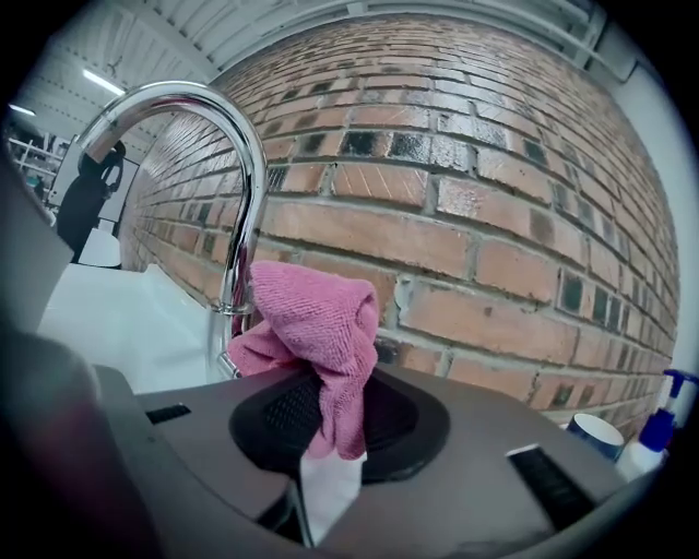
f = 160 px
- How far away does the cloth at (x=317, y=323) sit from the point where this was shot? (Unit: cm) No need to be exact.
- Estimated at 7 centimeters.
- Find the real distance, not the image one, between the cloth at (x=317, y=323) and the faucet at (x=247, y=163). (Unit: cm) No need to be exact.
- I'd say 13 centimeters.
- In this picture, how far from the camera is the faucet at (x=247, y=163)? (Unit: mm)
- The camera is 104 millimeters from the faucet at (x=247, y=163).
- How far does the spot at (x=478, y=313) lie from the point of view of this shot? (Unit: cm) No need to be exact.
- It's roughly 14 centimeters from the lens.
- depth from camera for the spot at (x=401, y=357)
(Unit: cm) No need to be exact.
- 15 centimeters.
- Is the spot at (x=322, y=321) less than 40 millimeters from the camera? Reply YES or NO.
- NO
